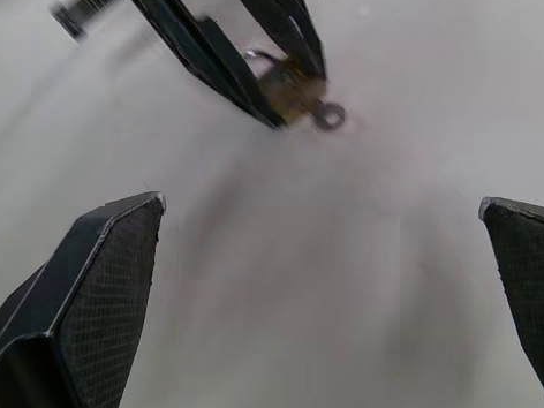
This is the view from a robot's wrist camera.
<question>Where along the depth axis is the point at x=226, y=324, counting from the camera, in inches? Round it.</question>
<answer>It's about 5 inches away.</answer>
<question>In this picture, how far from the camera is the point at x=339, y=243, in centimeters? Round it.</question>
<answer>Looks like 15 centimeters.</answer>
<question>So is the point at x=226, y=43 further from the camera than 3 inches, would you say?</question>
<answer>Yes.</answer>
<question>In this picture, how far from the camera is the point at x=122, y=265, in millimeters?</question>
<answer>Close to 77 millimeters.</answer>
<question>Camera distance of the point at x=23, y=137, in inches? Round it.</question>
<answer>The point at x=23, y=137 sits about 8 inches away.</answer>
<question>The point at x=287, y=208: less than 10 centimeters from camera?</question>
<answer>No.</answer>
